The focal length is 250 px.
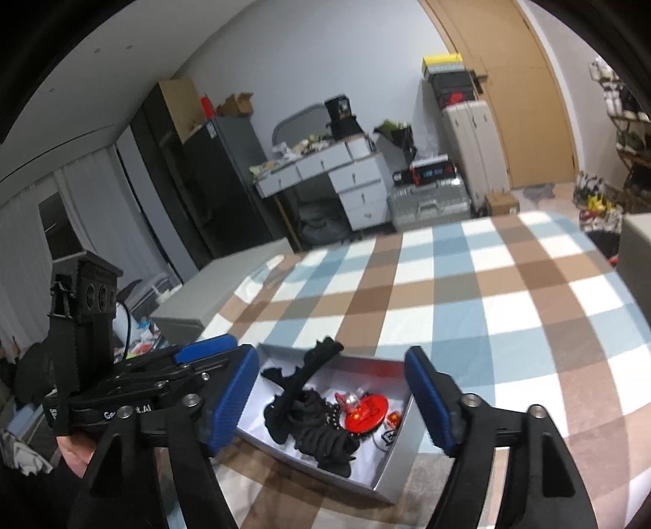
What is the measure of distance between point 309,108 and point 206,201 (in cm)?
123.4

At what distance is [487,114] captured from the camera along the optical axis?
998 mm

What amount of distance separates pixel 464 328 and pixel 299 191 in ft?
7.12

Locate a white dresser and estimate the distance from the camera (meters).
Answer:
[341,183], 1.618 meters

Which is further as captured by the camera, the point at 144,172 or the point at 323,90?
the point at 144,172

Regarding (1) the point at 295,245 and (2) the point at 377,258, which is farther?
(1) the point at 295,245

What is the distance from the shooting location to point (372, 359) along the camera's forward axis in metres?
0.19

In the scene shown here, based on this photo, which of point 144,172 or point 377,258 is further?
point 144,172

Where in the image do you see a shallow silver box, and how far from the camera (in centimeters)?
(390, 479), 11.1 centimeters

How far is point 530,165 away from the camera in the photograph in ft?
4.55

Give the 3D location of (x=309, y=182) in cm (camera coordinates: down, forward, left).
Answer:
(-88.3, 208.8, 19.7)

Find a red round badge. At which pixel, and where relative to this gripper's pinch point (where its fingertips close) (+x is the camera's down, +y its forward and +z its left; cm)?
(366,411), offset (7.2, 6.1, -2.8)

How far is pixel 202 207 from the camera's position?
221.6cm

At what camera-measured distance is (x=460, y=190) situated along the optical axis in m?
1.16

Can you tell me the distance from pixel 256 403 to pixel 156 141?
293.2 cm

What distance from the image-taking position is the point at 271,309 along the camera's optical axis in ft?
1.54

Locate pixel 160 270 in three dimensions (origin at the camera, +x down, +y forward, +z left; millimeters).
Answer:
(-170, 2886, 2366)

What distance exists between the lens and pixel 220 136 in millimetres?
1625

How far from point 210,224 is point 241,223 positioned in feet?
1.68

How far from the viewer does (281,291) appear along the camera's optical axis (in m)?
0.52
